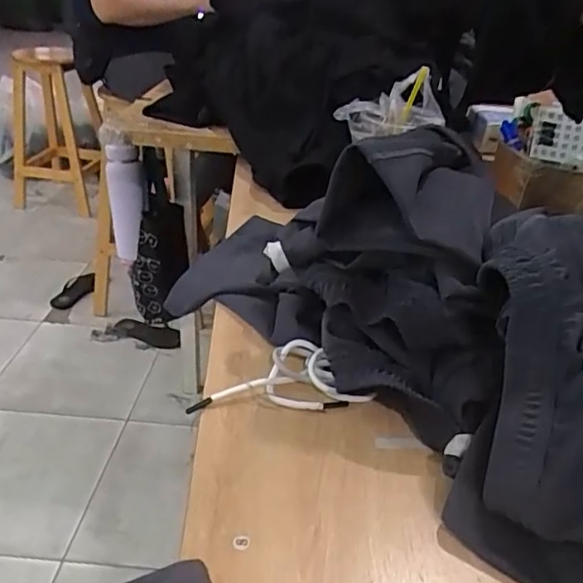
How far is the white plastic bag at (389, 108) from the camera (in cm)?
81.8
